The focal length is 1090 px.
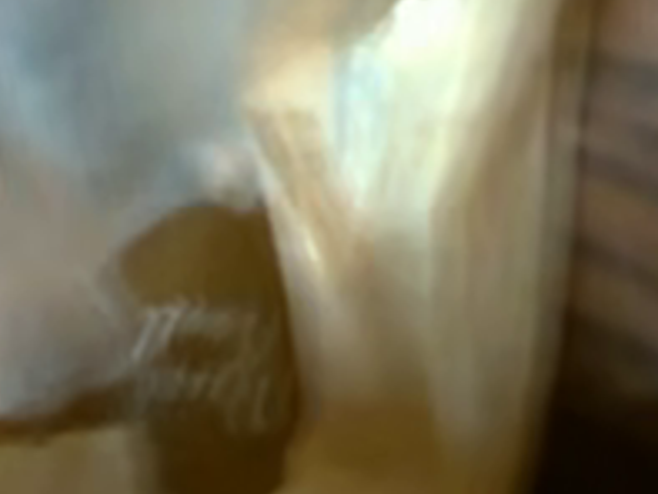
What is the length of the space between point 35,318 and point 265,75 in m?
0.055

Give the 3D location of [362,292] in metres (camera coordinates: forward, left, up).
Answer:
(0.094, -0.002, -0.004)

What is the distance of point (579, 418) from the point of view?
0.304ft

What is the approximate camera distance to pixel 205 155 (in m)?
0.106

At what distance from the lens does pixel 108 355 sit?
123 mm

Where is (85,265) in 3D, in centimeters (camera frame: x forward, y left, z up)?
(12.4, 2.9, -0.2)

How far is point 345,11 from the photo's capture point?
89 millimetres

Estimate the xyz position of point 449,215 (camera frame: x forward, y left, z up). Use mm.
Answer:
(88, -9, 3)

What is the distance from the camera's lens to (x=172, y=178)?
110 millimetres

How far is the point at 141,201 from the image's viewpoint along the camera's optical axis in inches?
4.51

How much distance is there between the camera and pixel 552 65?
0.265 feet

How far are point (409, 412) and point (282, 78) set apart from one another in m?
0.031

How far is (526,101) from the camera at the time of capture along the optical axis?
82 millimetres

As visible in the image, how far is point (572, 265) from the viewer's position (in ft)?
0.285
